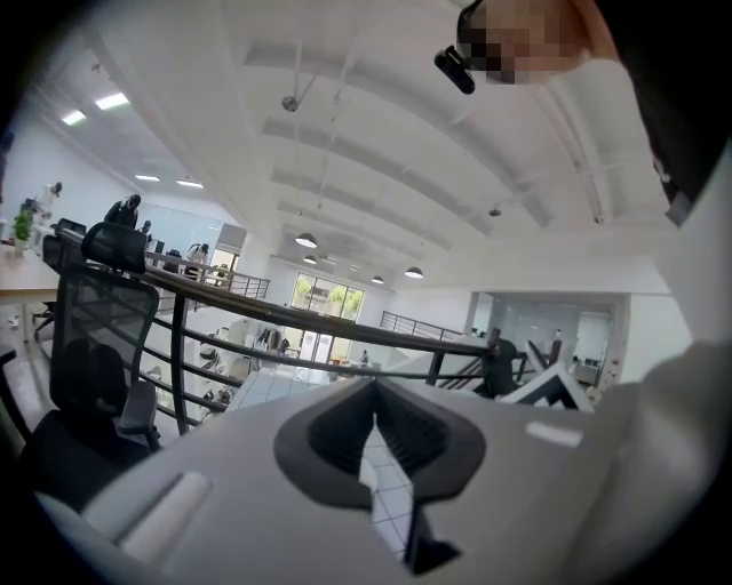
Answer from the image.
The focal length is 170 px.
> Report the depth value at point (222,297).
0.60 m
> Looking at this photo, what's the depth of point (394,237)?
5.56 m
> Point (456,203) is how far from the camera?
3.45 m
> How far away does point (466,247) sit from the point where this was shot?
4.89 m
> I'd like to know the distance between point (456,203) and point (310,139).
3.32 m
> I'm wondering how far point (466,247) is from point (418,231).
1.62 m
